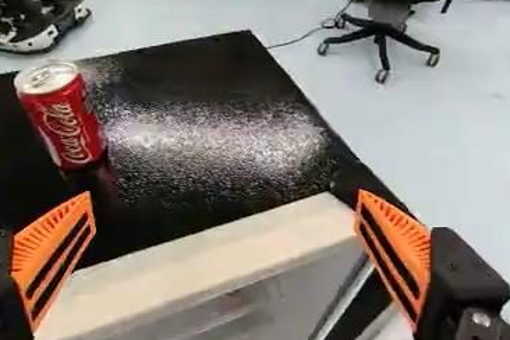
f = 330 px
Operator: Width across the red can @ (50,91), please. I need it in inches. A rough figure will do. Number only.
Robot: 2
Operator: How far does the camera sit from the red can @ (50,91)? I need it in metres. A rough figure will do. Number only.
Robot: 0.29
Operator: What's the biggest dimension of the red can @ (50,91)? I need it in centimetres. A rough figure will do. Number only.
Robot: 11
